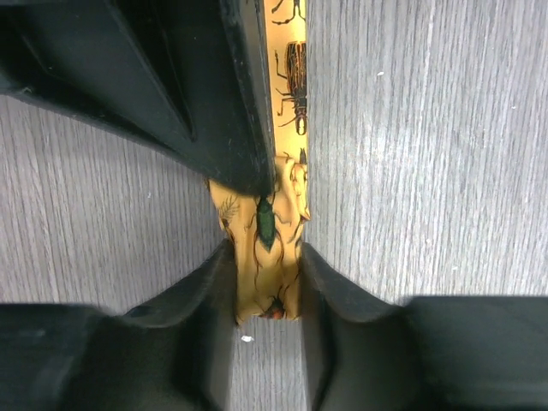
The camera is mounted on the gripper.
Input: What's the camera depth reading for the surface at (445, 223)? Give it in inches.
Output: 6 inches.
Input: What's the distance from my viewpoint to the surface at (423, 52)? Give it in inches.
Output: 5 inches.
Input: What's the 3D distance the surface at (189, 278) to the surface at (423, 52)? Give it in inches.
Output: 5 inches.
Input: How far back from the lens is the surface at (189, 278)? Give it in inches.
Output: 4 inches.
